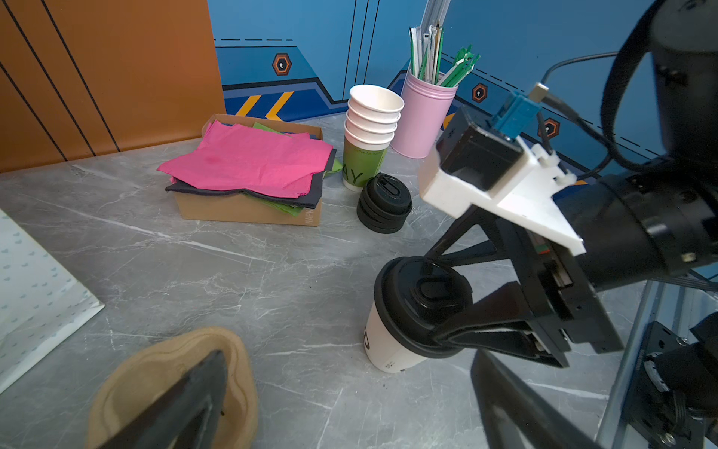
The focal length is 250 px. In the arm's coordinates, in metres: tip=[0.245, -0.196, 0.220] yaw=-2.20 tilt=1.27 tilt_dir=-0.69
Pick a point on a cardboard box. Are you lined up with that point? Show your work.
Cardboard box: at (235, 208)
Spot straight below the gripper: (308, 444)
Error right in the image ≈ -0.134 m
Error up in the image ≈ 0.246 m
Image right, in the arm's axes = (cos(yaw), sin(yaw)) = (cos(-2.20), sin(-2.20)) = (-0.589, -0.808)
Image up, in the arm's axes = (-sin(yaw), cos(yaw)) = (0.808, -0.589)
Move = error right * image right + error up * image up = -0.134 * (-0.589, -0.808) + 0.246 * (0.808, -0.589) = (0.278, -0.037) m
New position = tip + move = (0.245, -0.196) + (0.278, -0.037) = (0.523, -0.233) m
Distance to move = sqrt(0.278^2 + (-0.037)^2) = 0.280 m
Lined up (within 0.02 m)? 0.280 >= 0.02, so no
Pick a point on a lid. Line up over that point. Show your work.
Lid: at (422, 292)
Spot straight below the gripper: (308, 444)
Error right in the image ≈ 0.079 m
Error up in the image ≈ 0.080 m
Image right, in the arm's axes = (cos(yaw), sin(yaw)) = (cos(-2.20), sin(-2.20)) = (-0.589, -0.808)
Image up, in the arm's axes = (-sin(yaw), cos(yaw)) = (0.808, -0.589)
Move = error right * image right + error up * image up = 0.079 * (-0.589, -0.808) + 0.080 * (0.808, -0.589) = (0.018, -0.111) m
New position = tip + move = (0.245, -0.196) + (0.018, -0.111) = (0.263, -0.307) m
Distance to move = sqrt(0.018^2 + (-0.111)^2) = 0.112 m
Already lined up (within 0.02 m)? 0.112 >= 0.02, so no
